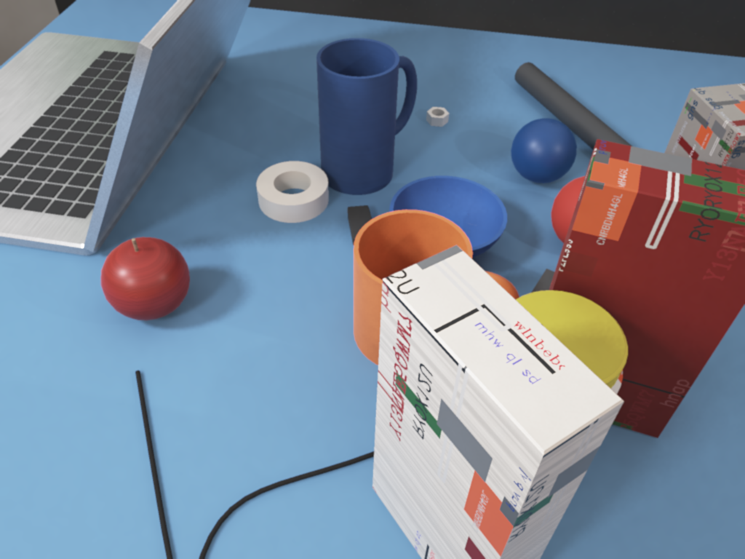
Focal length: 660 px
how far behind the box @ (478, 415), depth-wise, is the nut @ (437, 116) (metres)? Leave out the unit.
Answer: 0.42
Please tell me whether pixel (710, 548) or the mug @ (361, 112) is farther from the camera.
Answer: mug @ (361, 112)
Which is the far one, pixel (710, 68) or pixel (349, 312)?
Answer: pixel (710, 68)
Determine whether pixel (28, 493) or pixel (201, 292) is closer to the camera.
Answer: pixel (28, 493)
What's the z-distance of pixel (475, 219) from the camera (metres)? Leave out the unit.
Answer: 0.55
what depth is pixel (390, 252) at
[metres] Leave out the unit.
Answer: 0.47
